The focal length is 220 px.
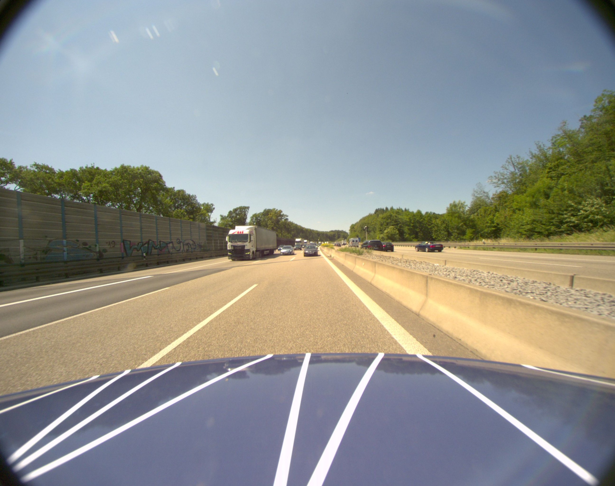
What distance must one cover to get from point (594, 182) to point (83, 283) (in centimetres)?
4354

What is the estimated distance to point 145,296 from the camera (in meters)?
7.68

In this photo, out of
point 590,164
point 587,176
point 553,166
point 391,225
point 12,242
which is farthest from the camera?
point 391,225

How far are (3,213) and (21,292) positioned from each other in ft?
15.4

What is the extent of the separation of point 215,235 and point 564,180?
4509 centimetres

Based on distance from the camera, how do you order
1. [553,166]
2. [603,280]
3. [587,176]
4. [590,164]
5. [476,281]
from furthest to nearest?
[553,166]
[590,164]
[587,176]
[603,280]
[476,281]

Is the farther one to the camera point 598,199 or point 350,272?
point 598,199

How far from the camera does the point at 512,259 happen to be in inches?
580

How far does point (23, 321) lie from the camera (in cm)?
537

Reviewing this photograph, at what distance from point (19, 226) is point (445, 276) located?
20030 millimetres

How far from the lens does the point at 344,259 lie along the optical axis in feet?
49.6

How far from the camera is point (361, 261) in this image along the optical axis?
9852 mm

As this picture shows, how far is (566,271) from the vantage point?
928 centimetres

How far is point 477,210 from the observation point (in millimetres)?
51111

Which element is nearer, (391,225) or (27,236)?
(27,236)

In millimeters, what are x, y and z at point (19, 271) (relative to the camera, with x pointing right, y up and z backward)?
(-14104, -1260, -10527)

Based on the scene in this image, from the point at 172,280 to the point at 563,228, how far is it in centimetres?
3744

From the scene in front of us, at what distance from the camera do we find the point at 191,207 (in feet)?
207

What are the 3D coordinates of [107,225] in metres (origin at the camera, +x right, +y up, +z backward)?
(-15.36, 1.53, -16.46)

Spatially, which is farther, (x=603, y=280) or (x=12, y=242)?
(x=12, y=242)

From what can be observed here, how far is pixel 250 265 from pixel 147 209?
5461 cm

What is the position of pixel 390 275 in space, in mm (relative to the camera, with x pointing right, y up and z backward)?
(2346, -874, -6214)

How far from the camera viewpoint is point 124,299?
730 cm
